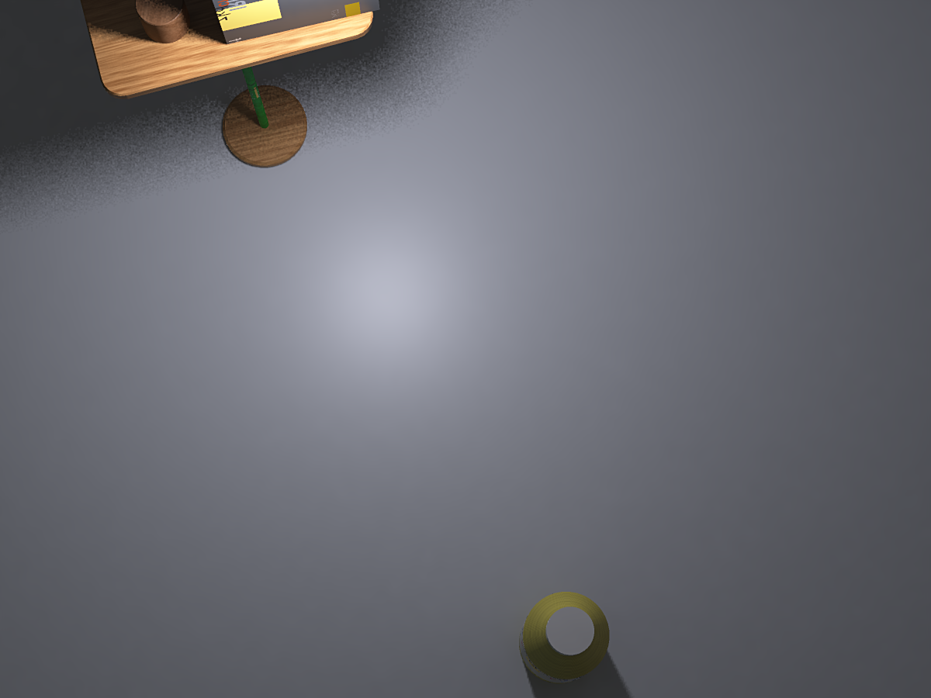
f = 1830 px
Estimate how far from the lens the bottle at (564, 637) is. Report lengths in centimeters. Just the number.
114.9
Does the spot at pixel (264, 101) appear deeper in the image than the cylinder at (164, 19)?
Yes
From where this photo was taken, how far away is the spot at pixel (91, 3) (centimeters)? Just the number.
113.2
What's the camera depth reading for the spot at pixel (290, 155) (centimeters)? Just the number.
135.9
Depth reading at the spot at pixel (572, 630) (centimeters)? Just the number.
115.0
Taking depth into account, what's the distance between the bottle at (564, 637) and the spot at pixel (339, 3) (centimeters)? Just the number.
41.6
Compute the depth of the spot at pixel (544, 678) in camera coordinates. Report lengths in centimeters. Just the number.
125.1
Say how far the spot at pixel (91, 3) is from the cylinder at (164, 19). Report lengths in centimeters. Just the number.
6.2
